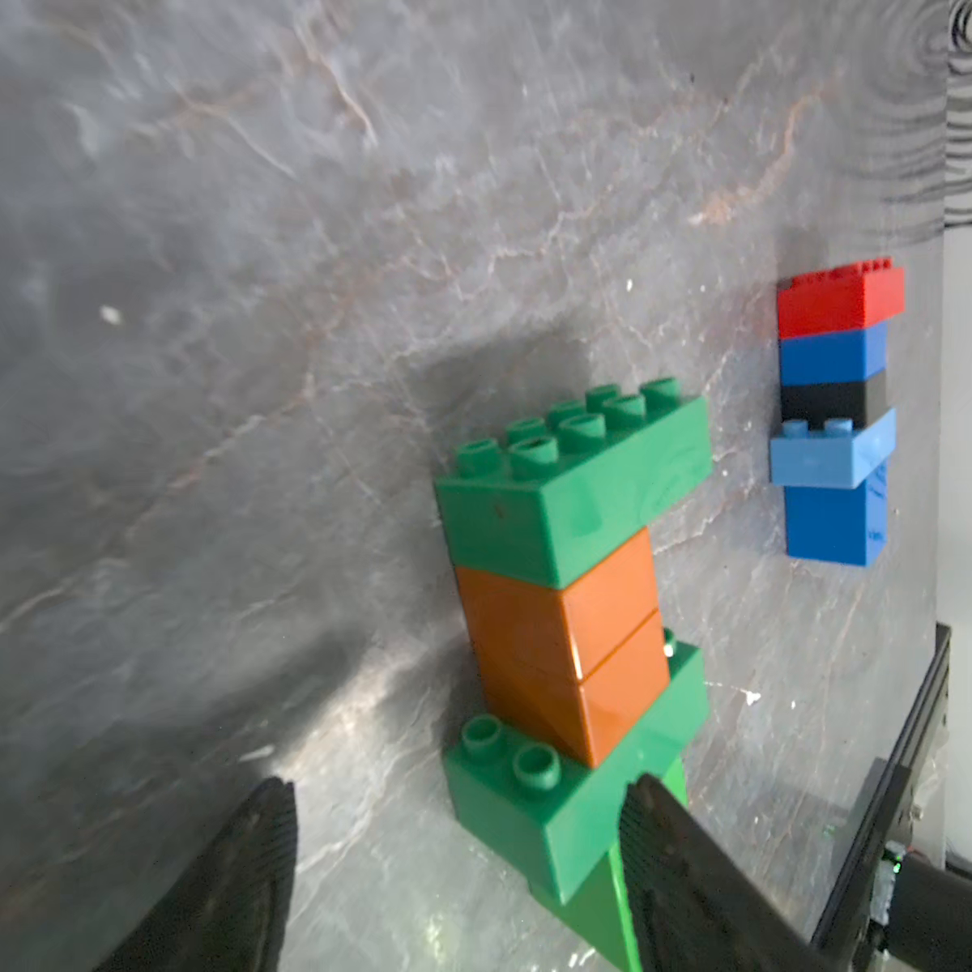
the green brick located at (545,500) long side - 6.9 centimeters
